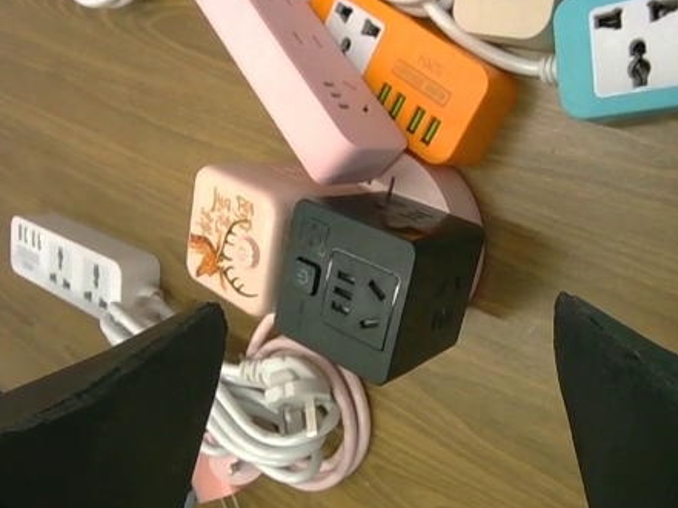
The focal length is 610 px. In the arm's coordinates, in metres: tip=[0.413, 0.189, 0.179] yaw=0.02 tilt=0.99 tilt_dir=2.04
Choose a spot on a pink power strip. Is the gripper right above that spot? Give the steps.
Pink power strip: at (332, 120)
Going straight down, the gripper lands at: (577, 267)
Error right in the picture ≈ -0.073 m
Error up in the picture ≈ 0.062 m
Picture right, in the arm's axes = (cos(yaw), sin(yaw)) = (cos(0.02), sin(0.02)) = (1.000, 0.020)
Picture up, in the arm's axes = (-sin(yaw), cos(yaw)) = (-0.020, 1.000)
Move = error right × picture right + error up × picture up = -0.073 × (1.000, 0.020) + 0.062 × (-0.020, 1.000) = (-0.074, 0.061) m
Target = tip + move = (0.413, 0.189) + (-0.074, 0.061) = (0.339, 0.250) m
Length of the move = √((-0.074)² + 0.061²) = 0.096 m
Lined up (within 0.02 m)? 0.096 ≥ 0.02, so no
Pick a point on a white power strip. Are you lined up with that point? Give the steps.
White power strip: at (86, 267)
Going straight down, the gripper lands at: (577, 267)
Error right in the picture ≈ -0.347 m
Error up in the picture ≈ -0.009 m
Picture right, in the arm's axes = (cos(yaw), sin(yaw)) = (cos(0.02), sin(0.02)) = (1.000, 0.020)
Picture up, in the arm's axes = (-sin(yaw), cos(yaw)) = (-0.020, 1.000)
Move = error right × picture right + error up × picture up = -0.347 × (1.000, 0.020) + (-0.009) × (-0.020, 1.000) = (-0.347, -0.016) m
Target = tip + move = (0.413, 0.189) + (-0.347, -0.016) = (0.066, 0.173) m
Length of the move = √((-0.347)² + (-0.016)²) = 0.347 m
Lined up (within 0.02 m)? 0.347 ≥ 0.02, so no
